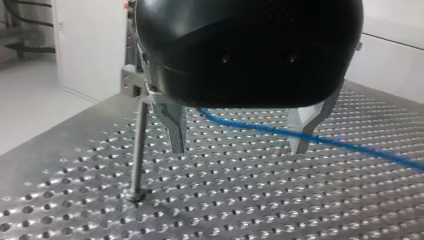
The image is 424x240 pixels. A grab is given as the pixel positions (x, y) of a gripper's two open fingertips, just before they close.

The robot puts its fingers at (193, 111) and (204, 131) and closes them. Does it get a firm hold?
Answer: No

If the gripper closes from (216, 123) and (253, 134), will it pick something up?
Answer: No

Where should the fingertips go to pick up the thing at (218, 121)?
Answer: [[228, 139], [232, 117]]

